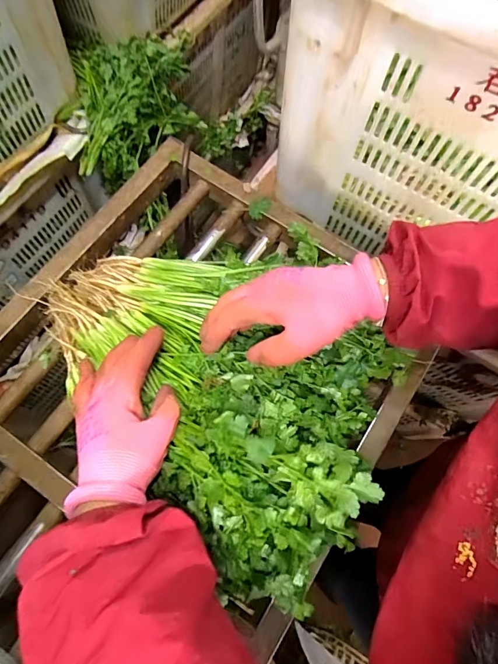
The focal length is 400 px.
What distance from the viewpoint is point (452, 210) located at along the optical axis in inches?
17.62

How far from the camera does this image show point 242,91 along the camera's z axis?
50.69 inches

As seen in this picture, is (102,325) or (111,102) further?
(111,102)

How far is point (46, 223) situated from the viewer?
2.467 feet

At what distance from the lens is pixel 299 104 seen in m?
0.44

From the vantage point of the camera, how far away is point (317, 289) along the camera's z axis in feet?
1.07

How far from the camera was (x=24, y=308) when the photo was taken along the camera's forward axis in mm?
476

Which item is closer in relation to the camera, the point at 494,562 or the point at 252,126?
the point at 494,562

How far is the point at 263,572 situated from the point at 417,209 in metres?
0.42

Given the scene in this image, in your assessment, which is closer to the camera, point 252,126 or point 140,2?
point 140,2

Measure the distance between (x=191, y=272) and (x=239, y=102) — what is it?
1.04 metres

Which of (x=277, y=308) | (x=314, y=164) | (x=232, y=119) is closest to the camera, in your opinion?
(x=277, y=308)

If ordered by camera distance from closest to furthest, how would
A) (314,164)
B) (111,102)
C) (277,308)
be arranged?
(277,308), (314,164), (111,102)

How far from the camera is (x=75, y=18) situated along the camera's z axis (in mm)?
696

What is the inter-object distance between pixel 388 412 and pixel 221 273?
24.7 centimetres

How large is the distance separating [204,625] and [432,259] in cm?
28.8

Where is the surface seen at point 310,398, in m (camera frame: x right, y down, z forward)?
(0.059, 0.064, 0.387)

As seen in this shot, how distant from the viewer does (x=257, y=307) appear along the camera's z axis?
337 mm

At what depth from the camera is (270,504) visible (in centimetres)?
32.0

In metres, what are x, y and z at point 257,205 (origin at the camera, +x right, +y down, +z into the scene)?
(0.011, -0.167, 0.531)

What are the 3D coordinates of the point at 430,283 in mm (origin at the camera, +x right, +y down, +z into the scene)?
(133, -36, 293)

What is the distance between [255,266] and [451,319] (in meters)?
0.21

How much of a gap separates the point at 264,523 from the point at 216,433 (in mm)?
78
